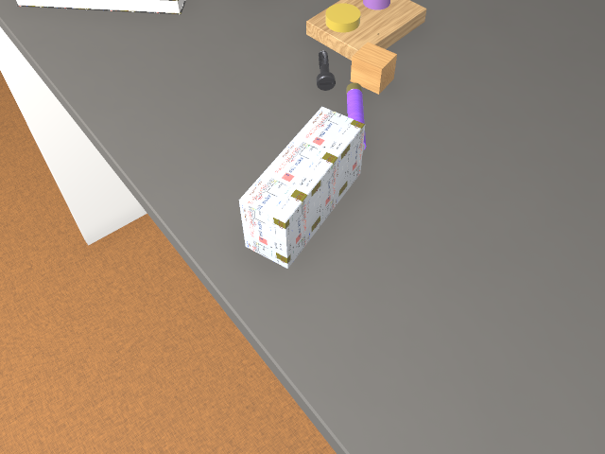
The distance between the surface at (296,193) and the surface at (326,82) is 23.5 cm.
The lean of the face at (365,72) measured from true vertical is 0 degrees.
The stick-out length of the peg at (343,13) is 1.3 cm.
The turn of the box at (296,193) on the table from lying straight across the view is 58 degrees.
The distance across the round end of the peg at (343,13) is 4.5 cm.
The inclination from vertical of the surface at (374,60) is 89 degrees.
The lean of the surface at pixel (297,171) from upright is 90 degrees.
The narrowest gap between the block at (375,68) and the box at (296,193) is 12.5 cm.
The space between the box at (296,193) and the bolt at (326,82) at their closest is 10.8 cm.
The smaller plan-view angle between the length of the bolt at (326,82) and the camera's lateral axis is 87 degrees.
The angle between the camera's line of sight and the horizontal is 53 degrees.
